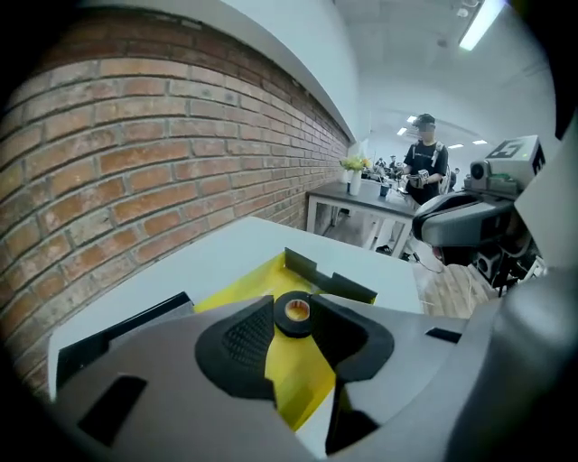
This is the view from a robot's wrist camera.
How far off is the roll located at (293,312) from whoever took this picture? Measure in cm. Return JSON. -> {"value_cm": 20.0}
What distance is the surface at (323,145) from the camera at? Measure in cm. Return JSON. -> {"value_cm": 108.4}
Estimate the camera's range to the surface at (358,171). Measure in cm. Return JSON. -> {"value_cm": 88.1}
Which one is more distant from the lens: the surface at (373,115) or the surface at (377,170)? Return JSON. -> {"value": "surface at (373,115)"}
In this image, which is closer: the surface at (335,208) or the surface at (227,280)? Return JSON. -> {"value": "surface at (227,280)"}
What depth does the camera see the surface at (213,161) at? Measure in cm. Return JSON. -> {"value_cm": 36.2}
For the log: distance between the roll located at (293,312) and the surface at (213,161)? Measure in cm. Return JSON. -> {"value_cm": 44.8}
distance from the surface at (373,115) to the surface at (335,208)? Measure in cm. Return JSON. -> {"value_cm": 302.0}
